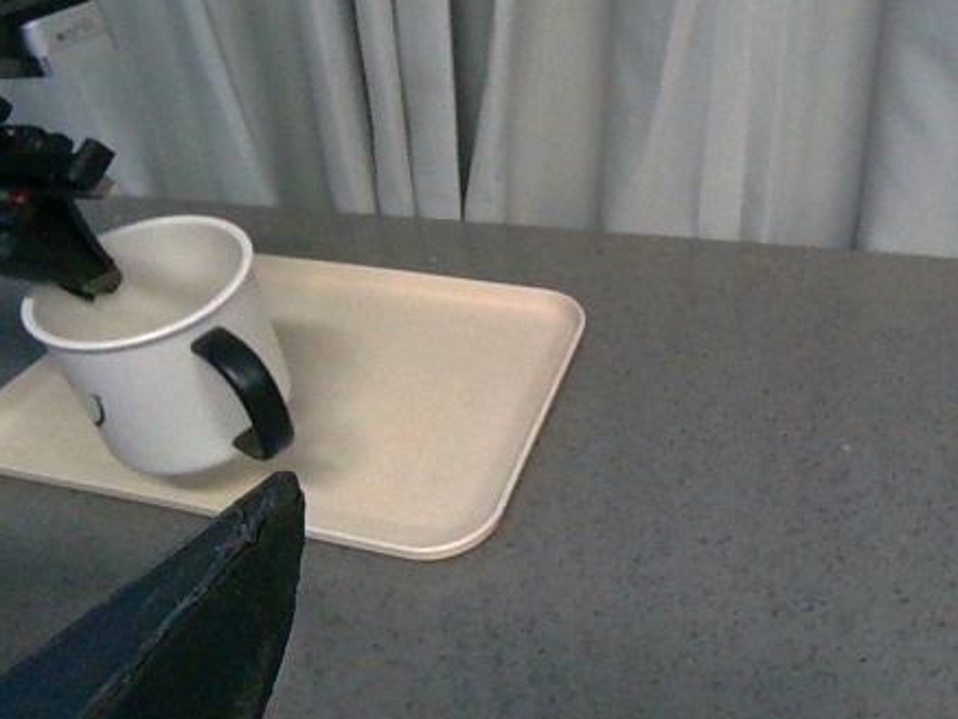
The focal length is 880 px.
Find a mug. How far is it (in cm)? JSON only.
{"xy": [172, 362], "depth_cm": 38.0}
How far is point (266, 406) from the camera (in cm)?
38.5
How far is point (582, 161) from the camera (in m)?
0.665
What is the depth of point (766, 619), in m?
0.374
